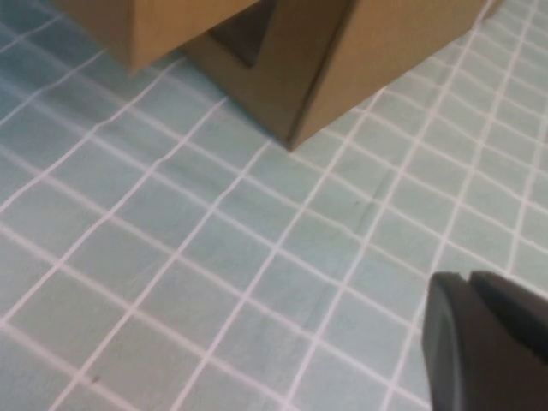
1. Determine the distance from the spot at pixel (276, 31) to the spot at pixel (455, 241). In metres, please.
It comes to 0.186 m.
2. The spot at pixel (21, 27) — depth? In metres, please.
Estimated at 0.377 m.
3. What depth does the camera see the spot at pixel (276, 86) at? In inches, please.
Around 13.6 in.
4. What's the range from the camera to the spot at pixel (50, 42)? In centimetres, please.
The camera is 37.7 cm from the spot at pixel (50, 42).
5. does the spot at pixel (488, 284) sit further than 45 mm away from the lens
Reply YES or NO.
YES
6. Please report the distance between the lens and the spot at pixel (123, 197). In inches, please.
That's 12.4 in.
